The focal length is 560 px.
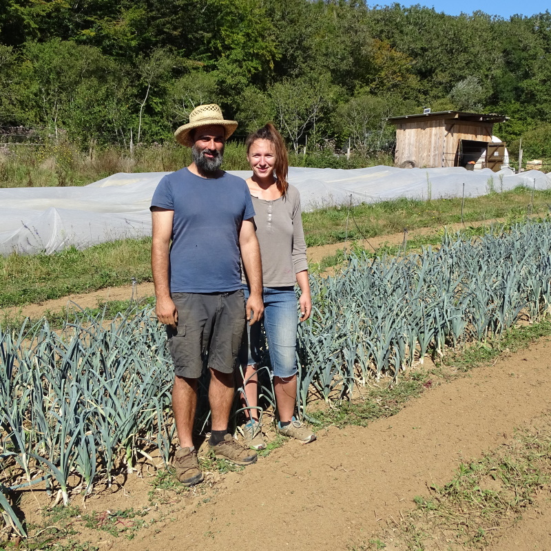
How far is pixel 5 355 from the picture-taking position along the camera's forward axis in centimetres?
246

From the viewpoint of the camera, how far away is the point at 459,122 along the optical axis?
18859 millimetres

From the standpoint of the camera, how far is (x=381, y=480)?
2.30 metres

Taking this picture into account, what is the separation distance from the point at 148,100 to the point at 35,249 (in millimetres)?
17474

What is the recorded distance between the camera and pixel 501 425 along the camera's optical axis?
2.73 m

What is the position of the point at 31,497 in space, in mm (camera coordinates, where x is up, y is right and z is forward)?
(-865, -951, 2188)

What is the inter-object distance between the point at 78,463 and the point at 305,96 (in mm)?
23933

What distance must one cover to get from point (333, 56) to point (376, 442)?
110 feet

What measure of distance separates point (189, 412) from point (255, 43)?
2831 centimetres

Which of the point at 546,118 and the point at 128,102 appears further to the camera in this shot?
the point at 546,118

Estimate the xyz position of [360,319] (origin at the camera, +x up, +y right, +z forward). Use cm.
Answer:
(-24, 47, 313)

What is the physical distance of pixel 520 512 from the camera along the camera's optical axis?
7.06 ft

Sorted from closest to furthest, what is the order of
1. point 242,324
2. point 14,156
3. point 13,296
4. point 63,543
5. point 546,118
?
point 63,543
point 242,324
point 13,296
point 14,156
point 546,118

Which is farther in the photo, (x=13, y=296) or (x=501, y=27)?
(x=501, y=27)

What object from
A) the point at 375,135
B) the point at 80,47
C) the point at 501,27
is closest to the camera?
the point at 80,47

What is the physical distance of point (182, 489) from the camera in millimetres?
2248

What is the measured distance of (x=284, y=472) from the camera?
2.37 metres

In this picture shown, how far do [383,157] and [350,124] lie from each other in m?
3.72

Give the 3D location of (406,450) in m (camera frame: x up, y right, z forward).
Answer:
(-0.79, 0.59, 2.52)

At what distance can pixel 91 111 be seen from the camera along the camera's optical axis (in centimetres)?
1656

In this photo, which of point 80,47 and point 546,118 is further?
point 546,118

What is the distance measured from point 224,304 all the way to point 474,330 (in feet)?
7.07

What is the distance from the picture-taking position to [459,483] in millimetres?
2270
